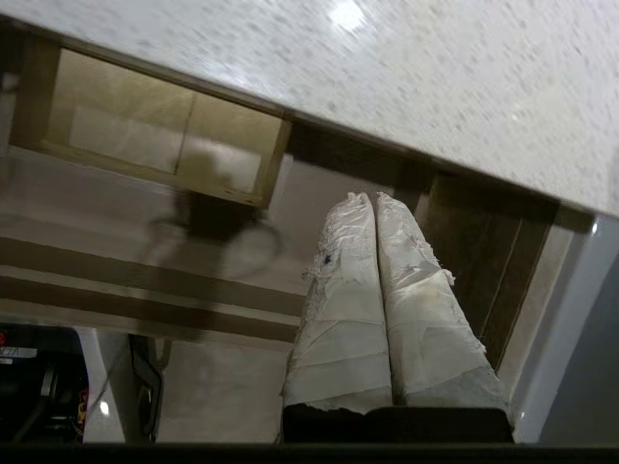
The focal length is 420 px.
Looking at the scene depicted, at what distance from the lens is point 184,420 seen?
45.91 inches

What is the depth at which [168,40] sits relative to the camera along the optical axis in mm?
211

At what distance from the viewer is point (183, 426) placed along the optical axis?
1169mm

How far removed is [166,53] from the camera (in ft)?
0.697

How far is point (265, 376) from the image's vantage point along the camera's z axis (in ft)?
3.944

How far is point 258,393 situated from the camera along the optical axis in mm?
1207

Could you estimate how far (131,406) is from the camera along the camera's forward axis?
87.9cm

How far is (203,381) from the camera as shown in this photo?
3.785ft

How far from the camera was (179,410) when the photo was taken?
1.154 metres
